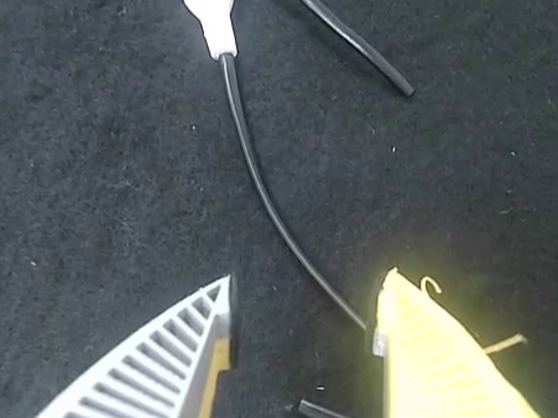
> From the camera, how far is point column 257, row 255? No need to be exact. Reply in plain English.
The depth of point column 257, row 255 is 7 inches.
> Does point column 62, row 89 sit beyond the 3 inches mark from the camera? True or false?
True.
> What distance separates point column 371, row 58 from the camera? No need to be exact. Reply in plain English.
The distance from the camera to point column 371, row 58 is 8 inches.
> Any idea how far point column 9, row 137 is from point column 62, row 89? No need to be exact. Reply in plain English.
The distance separating point column 9, row 137 and point column 62, row 89 is roughly 1 inch.
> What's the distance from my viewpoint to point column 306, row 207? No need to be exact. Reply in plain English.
Relative to the camera, point column 306, row 207 sits at a depth of 7 inches.
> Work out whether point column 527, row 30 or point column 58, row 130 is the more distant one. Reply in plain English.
Seen from the camera, of point column 527, row 30 and point column 58, row 130 the further one is point column 527, row 30.
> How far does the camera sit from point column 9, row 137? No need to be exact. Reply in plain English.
The z-distance from the camera to point column 9, row 137 is 7 inches.
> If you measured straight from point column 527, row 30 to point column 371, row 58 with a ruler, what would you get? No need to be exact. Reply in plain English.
The vector from point column 527, row 30 to point column 371, row 58 has a length of 3 inches.
